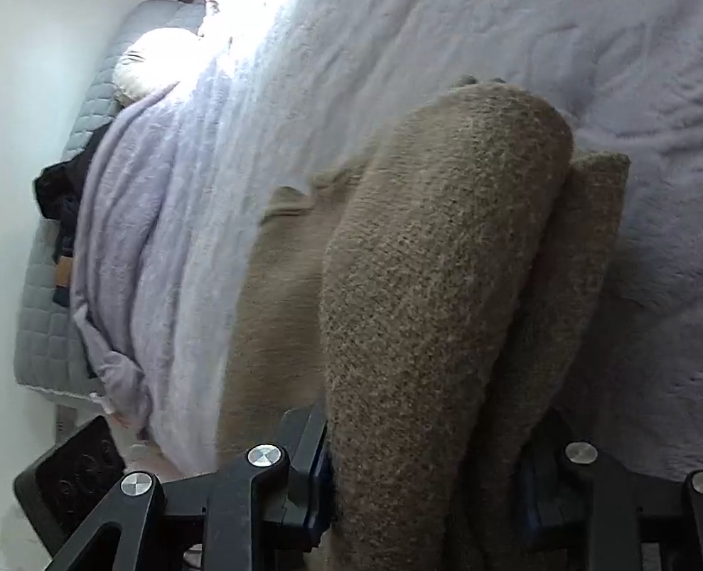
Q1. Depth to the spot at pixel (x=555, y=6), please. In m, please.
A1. 0.144

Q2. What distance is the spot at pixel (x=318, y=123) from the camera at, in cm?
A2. 38.4

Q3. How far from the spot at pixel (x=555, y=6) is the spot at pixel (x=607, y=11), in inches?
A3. 1.2

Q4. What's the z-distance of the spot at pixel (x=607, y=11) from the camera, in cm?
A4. 12.0

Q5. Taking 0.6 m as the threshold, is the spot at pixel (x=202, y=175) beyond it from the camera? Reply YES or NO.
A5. YES

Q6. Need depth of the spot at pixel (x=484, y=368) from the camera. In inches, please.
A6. 3.2

